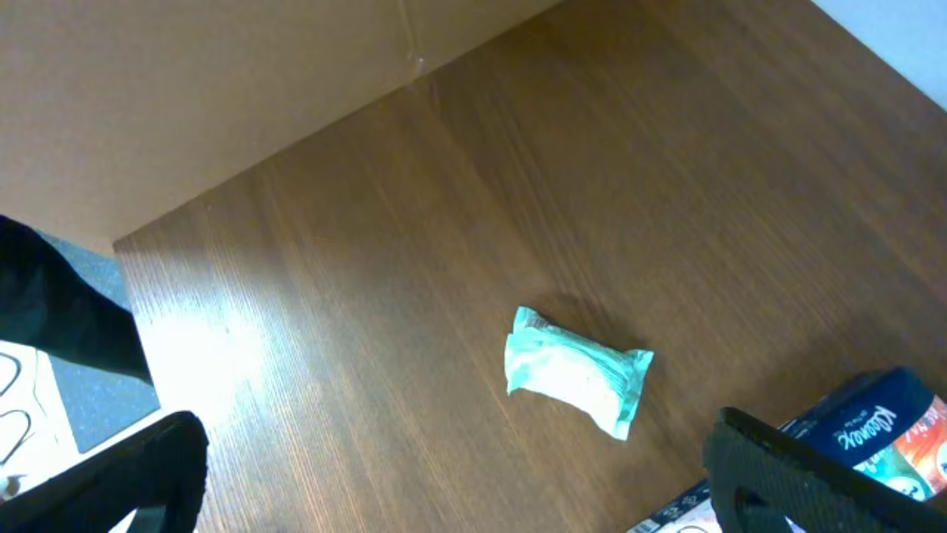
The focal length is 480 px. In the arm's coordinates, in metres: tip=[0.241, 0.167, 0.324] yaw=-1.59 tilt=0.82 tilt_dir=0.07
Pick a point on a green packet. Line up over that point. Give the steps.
Green packet: pixel (560, 364)
Going straight down, the gripper lands at: (511, 445)
Error right in the picture ~ 0.042 m
Error up in the picture ~ 0.062 m
Picture right, in the arm's axes = (cos(yaw), sin(yaw)) = (cos(-1.59), sin(-1.59)) = (-0.019, -1.000)
Picture up, in the arm's axes = (-sin(yaw), cos(yaw)) = (1.000, -0.019)
Move = error right * picture right + error up * picture up = 0.042 * (-0.019, -1.000) + 0.062 * (1.000, -0.019) = (0.061, -0.043) m
Target = tip + move = (0.241, 0.167) + (0.061, -0.043) = (0.302, 0.124) m
Distance to move = sqrt(0.061**2 + (-0.043)**2) = 0.075 m
Lined up to begin with (within 0.02 m)? 0.075 >= 0.02, so no
